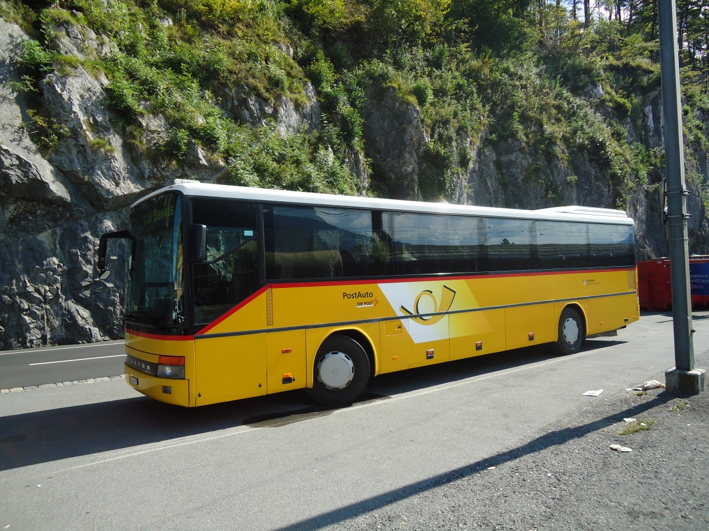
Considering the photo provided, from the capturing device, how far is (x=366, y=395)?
8.12 metres

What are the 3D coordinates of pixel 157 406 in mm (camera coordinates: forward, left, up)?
(7555, 3026, -2164)

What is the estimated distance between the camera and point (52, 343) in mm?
14891

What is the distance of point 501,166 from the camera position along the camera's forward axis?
103 feet

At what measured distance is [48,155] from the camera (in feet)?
50.4

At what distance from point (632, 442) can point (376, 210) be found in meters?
4.72

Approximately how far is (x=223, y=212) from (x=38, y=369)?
7.31 m

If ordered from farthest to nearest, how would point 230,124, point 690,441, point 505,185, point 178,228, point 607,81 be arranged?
1. point 607,81
2. point 505,185
3. point 230,124
4. point 178,228
5. point 690,441

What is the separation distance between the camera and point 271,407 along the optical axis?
7434 mm

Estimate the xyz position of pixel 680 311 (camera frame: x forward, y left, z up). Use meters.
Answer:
(6.93, -4.59, -0.65)

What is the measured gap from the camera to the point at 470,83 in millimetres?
31750

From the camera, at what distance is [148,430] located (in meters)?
6.35

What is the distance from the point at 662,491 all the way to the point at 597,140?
35.3 meters

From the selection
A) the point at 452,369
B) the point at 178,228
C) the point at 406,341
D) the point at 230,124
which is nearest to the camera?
the point at 178,228

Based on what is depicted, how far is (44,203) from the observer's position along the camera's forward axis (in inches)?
605

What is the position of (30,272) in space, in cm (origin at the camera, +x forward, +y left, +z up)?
(1482, 976, -22)

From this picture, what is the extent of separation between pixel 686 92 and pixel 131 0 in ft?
159

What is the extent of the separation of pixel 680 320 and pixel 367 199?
16.1 feet

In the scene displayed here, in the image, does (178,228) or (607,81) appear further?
(607,81)

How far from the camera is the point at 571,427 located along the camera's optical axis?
229 inches

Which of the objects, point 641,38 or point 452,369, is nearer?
point 452,369

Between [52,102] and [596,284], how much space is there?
55.1 feet

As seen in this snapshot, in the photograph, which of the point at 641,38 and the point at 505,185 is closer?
the point at 505,185
